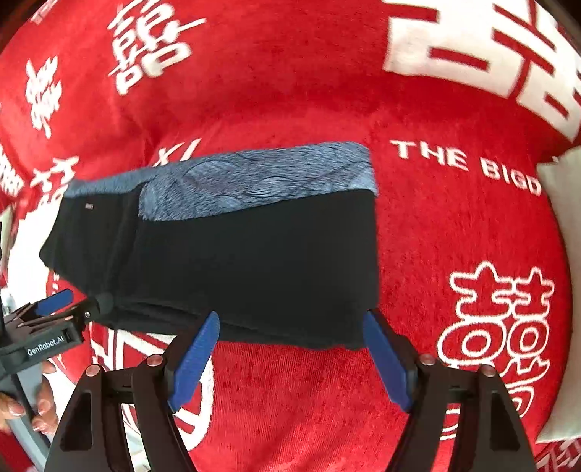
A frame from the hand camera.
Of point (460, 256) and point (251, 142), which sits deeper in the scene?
I think point (251, 142).
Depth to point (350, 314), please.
14.2 centimetres.
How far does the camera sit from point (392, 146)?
I'd estimate 22.9 centimetres.
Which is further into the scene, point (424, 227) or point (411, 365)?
Point (424, 227) is further away.
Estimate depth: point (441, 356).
The camera is 14.9 centimetres from point (441, 356).
